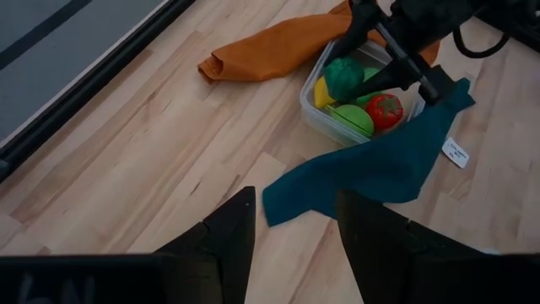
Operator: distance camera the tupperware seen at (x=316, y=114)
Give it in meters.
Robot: The depth is 0.372 meters.
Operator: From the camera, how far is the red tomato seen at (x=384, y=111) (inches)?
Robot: Approximately 16.4 inches.
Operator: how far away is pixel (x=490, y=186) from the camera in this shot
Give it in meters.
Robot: The camera is 0.459 meters from pixel (x=490, y=186).
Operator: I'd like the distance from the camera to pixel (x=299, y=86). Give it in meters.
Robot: It's 0.465 meters away.
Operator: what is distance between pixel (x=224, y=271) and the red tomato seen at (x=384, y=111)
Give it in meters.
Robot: It comes to 0.410 meters.
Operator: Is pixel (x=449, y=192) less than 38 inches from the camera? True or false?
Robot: true
